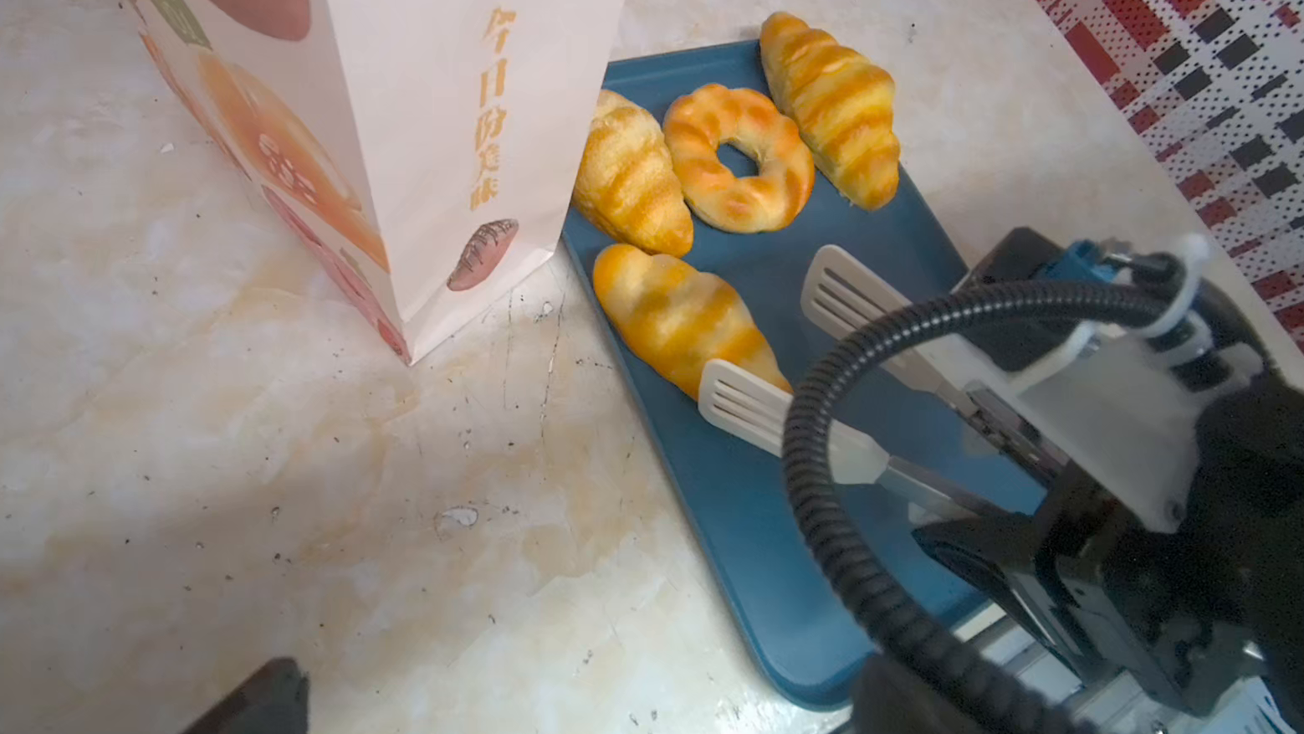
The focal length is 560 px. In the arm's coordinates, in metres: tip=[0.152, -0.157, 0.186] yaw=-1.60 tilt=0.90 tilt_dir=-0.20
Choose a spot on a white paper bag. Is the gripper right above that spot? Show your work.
White paper bag: pixel (458, 93)
Spot straight below the gripper: (488, 659)
Offset right in the picture ≈ -0.029 m
Offset up in the picture ≈ 0.149 m
Picture right, in the arm's axes = (cos(yaw), sin(yaw)) = (cos(-1.60), sin(-1.60)) = (-0.029, -1.000)
Picture up, in the arm's axes = (-sin(yaw), cos(yaw)) = (1.000, -0.029)
Move = offset right × picture right + offset up × picture up = -0.029 × (-0.029, -1.000) + 0.149 × (1.000, -0.029) = (0.150, 0.025) m
New position = tip + move = (0.152, -0.157) + (0.150, 0.025) = (0.302, -0.132) m
Distance to move = √(0.150² + 0.025²) = 0.152 m
Lined up (within 0.02 m)? 0.152 ≥ 0.02, so no
